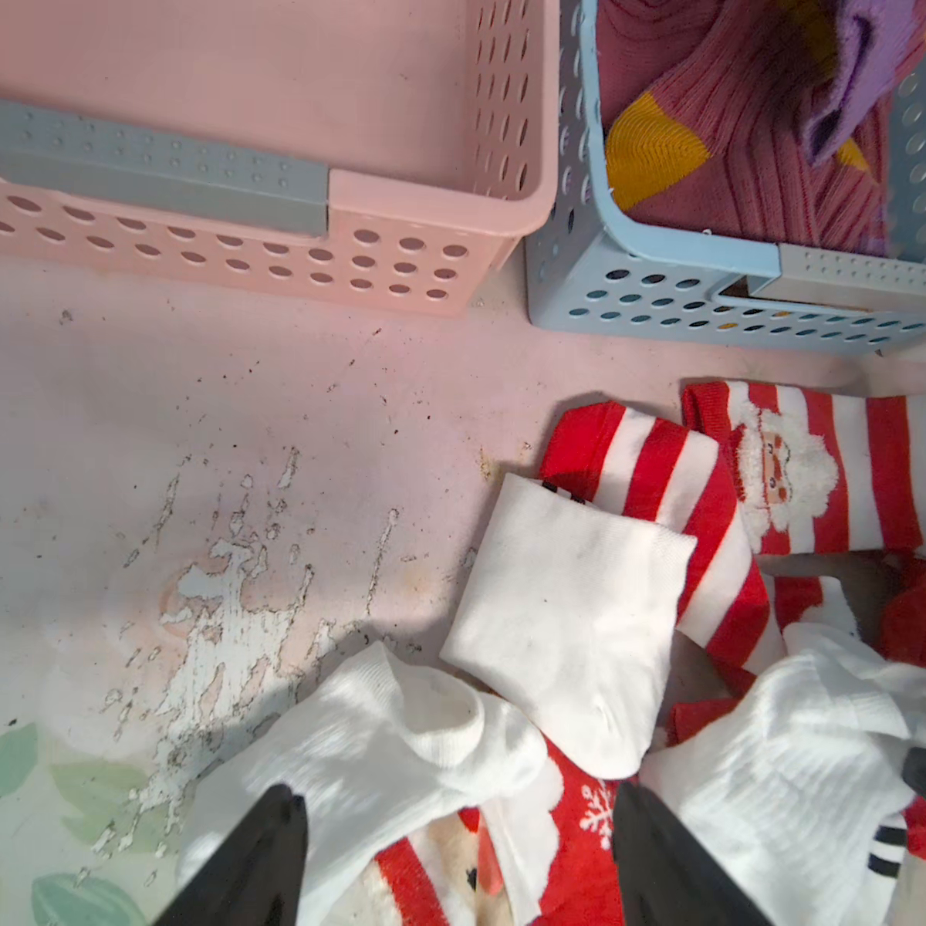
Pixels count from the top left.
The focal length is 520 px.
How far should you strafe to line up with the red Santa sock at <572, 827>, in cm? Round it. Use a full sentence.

The off-center distance of the red Santa sock at <572, 827> from the gripper centerline is 4 centimeters right.

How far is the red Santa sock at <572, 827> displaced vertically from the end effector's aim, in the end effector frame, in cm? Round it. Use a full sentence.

The TCP, moving up or down in the tool frame to center on the red Santa sock at <572, 827>, needs to go 10 centimeters down.

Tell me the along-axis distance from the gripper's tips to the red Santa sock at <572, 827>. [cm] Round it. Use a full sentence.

Measured along the approach axis, the fingertips are short of the red Santa sock at <572, 827> by 6 centimeters.

